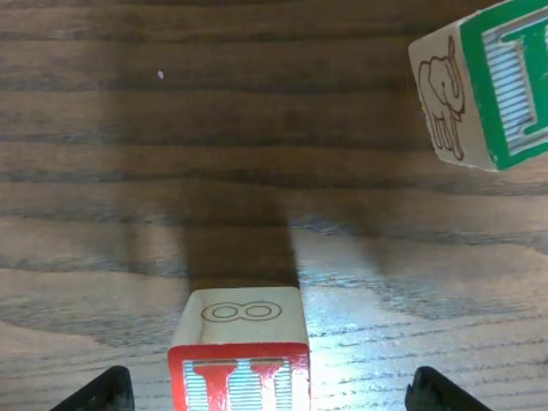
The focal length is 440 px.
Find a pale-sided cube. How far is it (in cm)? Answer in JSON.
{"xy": [238, 353], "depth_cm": 9.2}
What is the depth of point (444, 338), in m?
0.12
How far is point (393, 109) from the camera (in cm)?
10.7
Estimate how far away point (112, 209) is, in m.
0.11
